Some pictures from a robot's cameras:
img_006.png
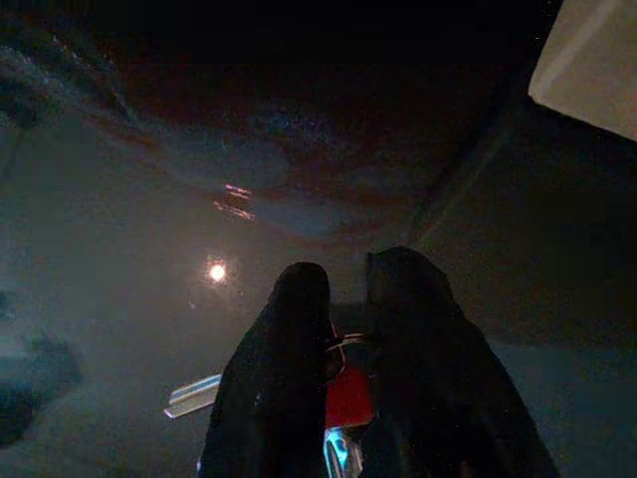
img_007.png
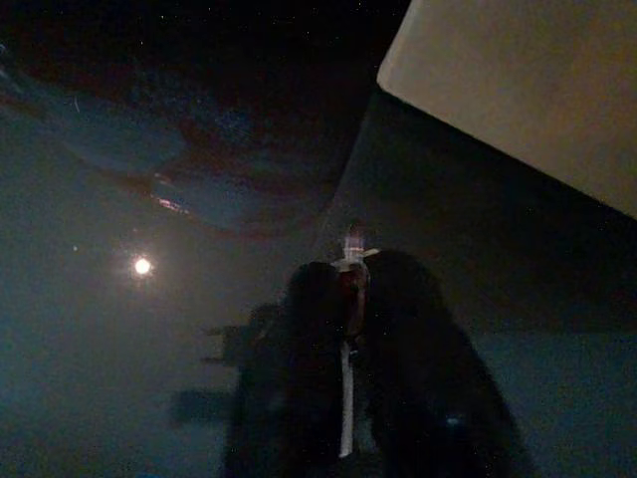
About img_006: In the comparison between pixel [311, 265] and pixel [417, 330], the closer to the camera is pixel [417, 330].
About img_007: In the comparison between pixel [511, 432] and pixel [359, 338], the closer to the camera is pixel [511, 432].
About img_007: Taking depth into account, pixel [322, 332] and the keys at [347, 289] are 0.022 meters apart.
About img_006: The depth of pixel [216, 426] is 0.062 meters.
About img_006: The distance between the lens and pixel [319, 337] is 0.069 meters.
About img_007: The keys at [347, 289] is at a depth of 0.088 meters.
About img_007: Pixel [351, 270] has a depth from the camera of 0.091 meters.
